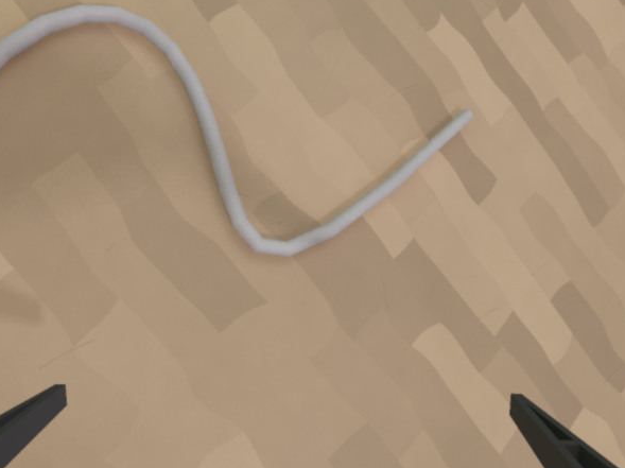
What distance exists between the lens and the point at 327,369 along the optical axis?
0.178m

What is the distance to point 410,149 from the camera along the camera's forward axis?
21.1 cm

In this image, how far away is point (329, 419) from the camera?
0.175m

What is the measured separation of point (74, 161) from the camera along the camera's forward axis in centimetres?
16.0

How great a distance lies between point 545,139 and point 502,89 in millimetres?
33

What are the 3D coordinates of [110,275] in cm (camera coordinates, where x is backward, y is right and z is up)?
(-15.7, -6.3, -1.3)

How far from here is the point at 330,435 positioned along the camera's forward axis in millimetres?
174

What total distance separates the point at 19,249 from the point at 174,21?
0.095 meters

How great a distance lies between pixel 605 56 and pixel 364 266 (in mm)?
196

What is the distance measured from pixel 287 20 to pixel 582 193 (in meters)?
0.164

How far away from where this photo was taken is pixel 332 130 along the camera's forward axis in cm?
19.8

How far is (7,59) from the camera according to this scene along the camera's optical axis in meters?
0.155

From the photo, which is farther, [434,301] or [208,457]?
[434,301]

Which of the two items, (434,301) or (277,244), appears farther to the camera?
(434,301)

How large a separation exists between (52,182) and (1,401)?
0.065 meters

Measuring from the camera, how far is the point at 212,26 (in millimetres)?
187

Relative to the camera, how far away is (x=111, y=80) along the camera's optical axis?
0.169 meters

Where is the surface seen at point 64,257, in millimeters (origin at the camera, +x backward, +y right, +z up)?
(-153, -76, -7)

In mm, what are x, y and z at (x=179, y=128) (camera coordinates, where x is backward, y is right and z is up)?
(-175, -46, 37)

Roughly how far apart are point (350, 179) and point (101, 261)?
0.095 metres
